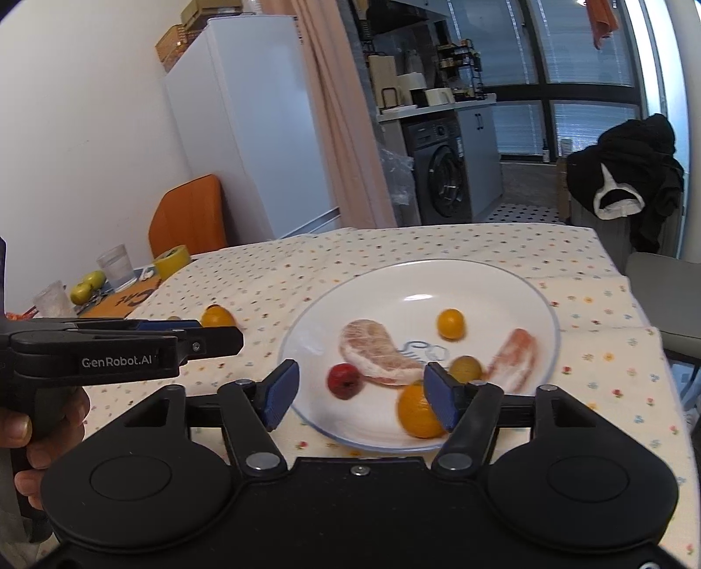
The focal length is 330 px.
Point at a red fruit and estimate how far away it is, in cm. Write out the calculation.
Location: (344, 380)
Edge pixels: (334, 365), (353, 396)
Apparent span = sqrt((353 - 334)^2 + (396 - 365)^2) = 36 px
True span: about 2.7 cm
Depth = focal length * true span / apparent span = 330 * 2.7 / 36 = 24.8 cm
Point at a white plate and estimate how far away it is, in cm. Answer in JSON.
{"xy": [405, 297], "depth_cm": 30.6}
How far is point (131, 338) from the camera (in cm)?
12.0
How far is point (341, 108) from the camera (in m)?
1.14
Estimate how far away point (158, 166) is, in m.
1.18
